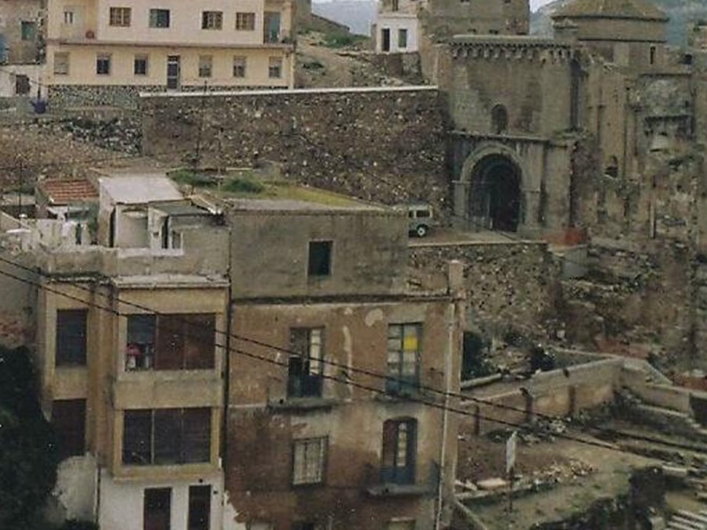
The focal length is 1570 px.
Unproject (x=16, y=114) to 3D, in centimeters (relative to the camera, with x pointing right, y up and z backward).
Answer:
(-973, 435, -4515)

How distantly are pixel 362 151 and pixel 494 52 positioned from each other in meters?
6.04

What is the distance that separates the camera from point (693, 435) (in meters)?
42.6

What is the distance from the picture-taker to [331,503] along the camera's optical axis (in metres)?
30.6

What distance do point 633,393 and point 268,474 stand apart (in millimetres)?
17195

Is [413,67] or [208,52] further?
[413,67]

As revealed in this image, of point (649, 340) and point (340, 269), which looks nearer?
point (340, 269)

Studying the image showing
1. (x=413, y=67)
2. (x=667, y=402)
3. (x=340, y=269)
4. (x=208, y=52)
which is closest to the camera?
(x=340, y=269)

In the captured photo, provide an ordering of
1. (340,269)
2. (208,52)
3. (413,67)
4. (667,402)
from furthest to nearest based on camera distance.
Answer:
(413,67) > (208,52) > (667,402) > (340,269)

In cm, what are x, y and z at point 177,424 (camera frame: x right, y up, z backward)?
(-328, -297, -2918)

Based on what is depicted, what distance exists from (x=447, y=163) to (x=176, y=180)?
18.9m

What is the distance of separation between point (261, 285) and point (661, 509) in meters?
13.1

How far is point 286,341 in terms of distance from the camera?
3019 centimetres

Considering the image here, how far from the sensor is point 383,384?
102 ft

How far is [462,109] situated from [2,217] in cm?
2088

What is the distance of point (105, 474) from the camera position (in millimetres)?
29043

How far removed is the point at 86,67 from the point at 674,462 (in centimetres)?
2191

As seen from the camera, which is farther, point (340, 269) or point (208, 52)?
point (208, 52)

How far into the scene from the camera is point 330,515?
1204 inches

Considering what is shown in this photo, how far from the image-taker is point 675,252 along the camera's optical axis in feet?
163

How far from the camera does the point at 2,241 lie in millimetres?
30575

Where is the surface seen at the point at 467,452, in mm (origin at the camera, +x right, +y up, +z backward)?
(2761, -4531, -37993)

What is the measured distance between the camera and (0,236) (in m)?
31.2
